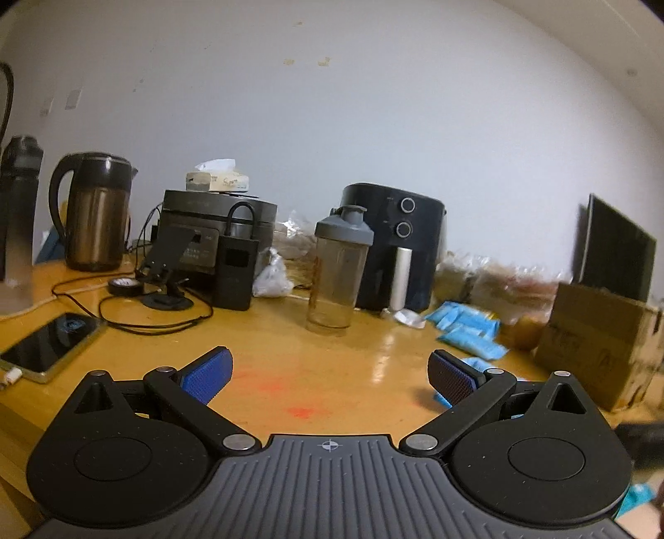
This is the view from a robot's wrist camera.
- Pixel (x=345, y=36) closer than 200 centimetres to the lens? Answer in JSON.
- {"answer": true}
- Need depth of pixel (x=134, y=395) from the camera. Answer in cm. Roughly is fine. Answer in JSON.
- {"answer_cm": 8}
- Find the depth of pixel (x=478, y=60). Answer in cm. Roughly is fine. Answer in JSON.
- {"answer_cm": 76}
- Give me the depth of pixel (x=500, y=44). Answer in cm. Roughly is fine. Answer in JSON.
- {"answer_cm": 75}
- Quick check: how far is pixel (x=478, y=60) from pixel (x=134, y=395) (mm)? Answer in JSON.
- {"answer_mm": 1188}
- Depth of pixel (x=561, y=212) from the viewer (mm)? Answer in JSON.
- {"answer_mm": 824}
